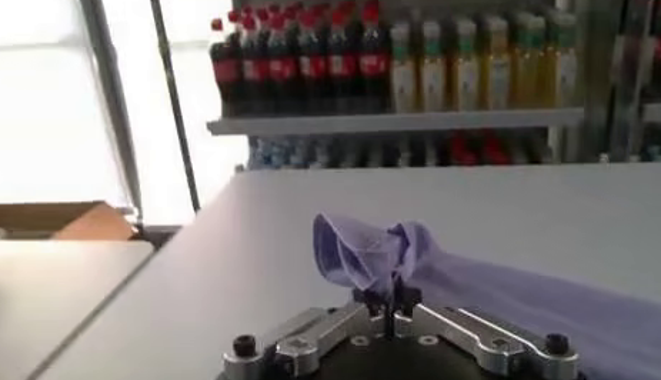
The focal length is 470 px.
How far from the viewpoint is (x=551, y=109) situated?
1.015m

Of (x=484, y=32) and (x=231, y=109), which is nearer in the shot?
(x=484, y=32)

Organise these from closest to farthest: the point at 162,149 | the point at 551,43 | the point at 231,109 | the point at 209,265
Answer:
the point at 209,265
the point at 551,43
the point at 231,109
the point at 162,149

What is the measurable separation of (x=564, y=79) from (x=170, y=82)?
2.838 ft

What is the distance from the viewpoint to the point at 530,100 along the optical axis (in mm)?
1047

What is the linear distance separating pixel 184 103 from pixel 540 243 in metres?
1.613

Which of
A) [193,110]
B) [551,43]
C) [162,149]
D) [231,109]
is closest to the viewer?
[551,43]

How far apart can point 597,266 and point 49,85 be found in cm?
214.6

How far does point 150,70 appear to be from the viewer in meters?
1.838

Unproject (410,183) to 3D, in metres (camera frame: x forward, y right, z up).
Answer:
(0.552, 0.095, 0.008)

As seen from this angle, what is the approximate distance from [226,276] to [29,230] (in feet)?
6.751

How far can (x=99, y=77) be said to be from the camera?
6.104 ft

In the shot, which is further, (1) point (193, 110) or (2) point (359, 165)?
(1) point (193, 110)

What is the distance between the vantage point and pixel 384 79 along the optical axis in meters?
1.078

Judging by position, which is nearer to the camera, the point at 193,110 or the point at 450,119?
the point at 450,119

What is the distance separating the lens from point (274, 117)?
112.6 cm

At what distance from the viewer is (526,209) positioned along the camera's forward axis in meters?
0.468

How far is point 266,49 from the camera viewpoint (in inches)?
43.06

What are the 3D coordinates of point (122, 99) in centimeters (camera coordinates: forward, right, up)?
(190.0, -82.3, 35.9)

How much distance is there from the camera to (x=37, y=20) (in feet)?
6.087

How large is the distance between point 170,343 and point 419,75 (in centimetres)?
88.0

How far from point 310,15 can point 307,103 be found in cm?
20.2

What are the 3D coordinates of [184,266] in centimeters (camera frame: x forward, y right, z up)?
(43.2, -13.0, -6.9)
